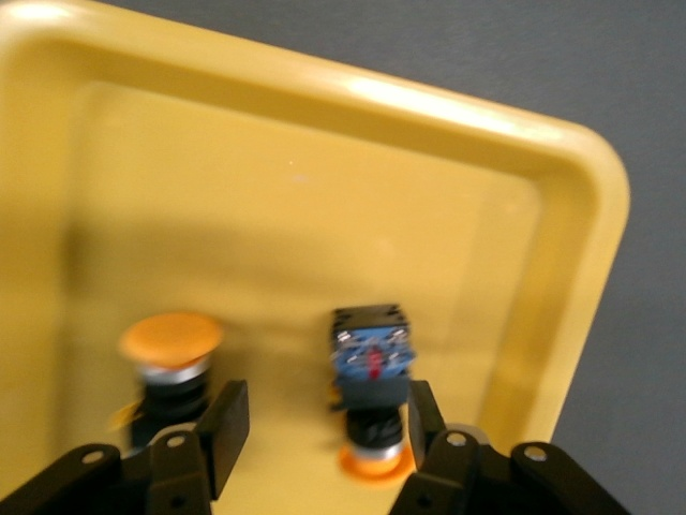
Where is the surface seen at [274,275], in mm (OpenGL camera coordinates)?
(-34, -8, -198)

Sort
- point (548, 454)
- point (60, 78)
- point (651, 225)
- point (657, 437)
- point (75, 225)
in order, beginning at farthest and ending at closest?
point (657, 437) > point (651, 225) > point (75, 225) > point (60, 78) > point (548, 454)

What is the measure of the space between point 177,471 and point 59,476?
0.093 feet

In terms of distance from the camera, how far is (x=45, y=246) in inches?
6.95

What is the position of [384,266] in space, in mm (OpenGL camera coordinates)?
(19, -4, -203)

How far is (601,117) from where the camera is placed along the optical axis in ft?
0.647

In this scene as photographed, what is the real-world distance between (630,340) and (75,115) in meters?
0.295

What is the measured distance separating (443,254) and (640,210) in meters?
0.105

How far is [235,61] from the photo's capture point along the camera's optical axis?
15.0cm

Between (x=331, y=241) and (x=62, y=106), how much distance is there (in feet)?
0.409

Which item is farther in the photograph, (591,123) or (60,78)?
(591,123)

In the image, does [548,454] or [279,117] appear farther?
[279,117]

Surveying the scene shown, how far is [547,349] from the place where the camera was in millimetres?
193

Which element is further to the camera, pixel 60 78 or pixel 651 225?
pixel 651 225

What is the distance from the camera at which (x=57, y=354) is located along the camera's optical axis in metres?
0.195

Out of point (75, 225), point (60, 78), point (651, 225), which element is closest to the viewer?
point (60, 78)

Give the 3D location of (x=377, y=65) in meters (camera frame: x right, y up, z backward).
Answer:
(0.014, 0.086, -0.183)

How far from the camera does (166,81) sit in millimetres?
163

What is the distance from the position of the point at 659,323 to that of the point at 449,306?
0.397 feet

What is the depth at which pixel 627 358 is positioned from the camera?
229mm

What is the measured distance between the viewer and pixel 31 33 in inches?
5.55

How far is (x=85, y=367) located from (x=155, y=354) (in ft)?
0.199

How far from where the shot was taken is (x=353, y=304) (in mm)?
206
